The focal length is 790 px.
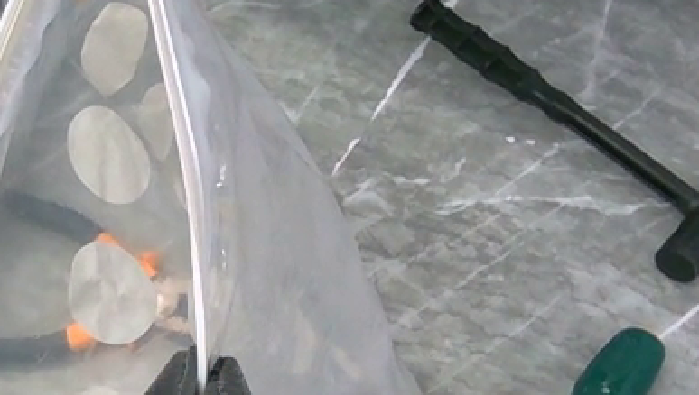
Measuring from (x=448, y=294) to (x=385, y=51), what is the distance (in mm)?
149

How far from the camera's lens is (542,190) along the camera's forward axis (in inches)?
16.90

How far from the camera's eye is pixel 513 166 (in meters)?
0.434

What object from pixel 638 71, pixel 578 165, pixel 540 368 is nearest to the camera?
pixel 540 368

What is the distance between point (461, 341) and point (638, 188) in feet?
0.427

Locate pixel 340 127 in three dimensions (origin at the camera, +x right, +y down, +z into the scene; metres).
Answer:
(-0.006, -0.037, 0.435)

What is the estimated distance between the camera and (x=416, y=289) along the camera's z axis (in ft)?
1.298

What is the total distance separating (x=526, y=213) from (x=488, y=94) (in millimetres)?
74

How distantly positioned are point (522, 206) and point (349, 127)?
10.0cm

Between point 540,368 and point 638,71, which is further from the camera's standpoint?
point 638,71

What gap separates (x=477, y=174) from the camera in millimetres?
430

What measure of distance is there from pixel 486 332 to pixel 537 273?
0.042 m

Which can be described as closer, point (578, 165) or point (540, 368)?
point (540, 368)

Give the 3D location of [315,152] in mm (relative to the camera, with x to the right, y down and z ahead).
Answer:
(-20, -24, 427)

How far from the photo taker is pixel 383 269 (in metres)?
0.399

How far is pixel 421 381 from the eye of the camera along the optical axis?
374 millimetres

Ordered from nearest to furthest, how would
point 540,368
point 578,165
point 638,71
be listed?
point 540,368, point 578,165, point 638,71

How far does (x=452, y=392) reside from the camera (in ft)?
1.225

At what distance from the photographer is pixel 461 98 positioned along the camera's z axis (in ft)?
1.482

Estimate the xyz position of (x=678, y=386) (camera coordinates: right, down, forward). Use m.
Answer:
(0.153, 0.090, 0.386)

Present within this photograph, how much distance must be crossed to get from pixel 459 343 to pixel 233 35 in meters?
0.216

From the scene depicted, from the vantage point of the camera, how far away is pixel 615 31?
1.582ft
